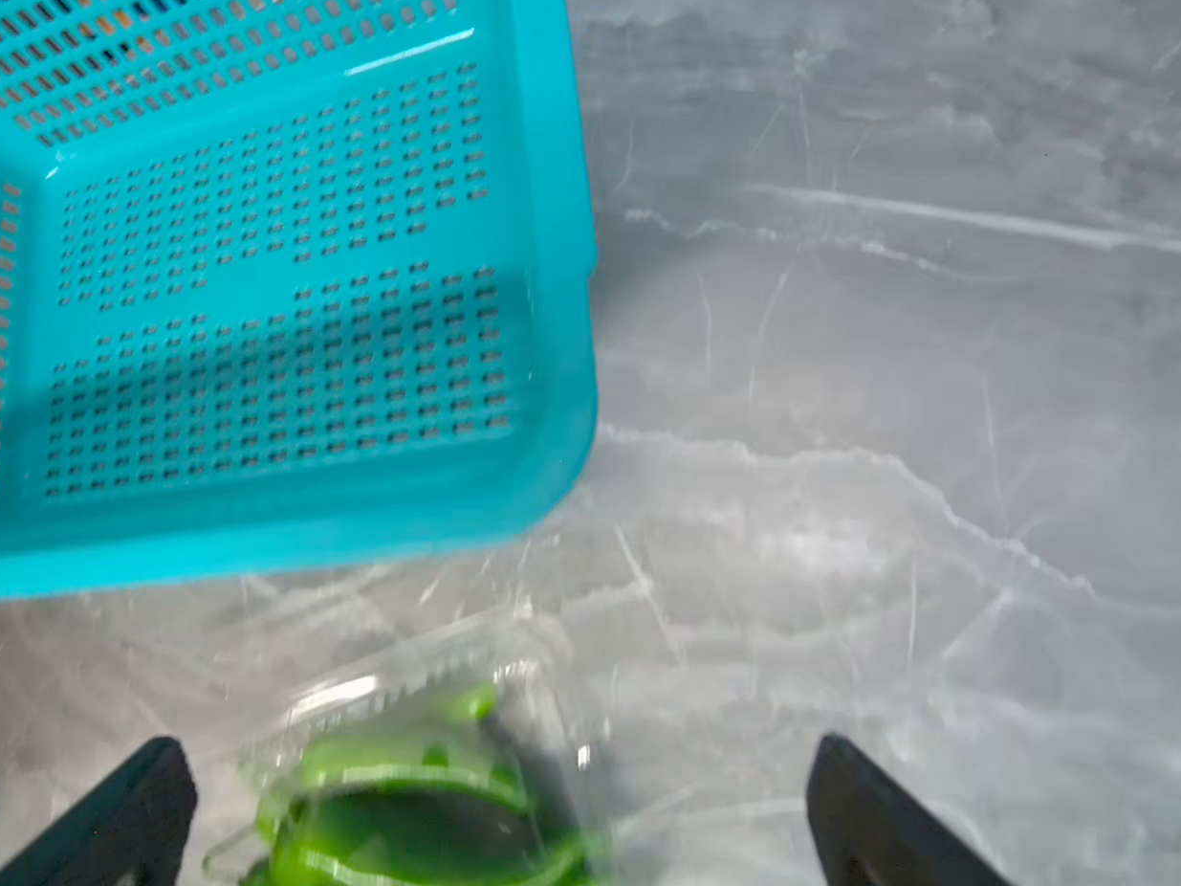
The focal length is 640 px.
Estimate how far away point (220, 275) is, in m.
0.332
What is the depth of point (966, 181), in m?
0.239
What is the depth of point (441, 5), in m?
0.304
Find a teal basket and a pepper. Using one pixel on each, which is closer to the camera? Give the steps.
Teal basket: at (165, 309), depth ~ 33.8 cm
Pepper: at (414, 852), depth ~ 22.5 cm
Compare the depths: 22.5 < 33.8
Closer to the camera: pepper
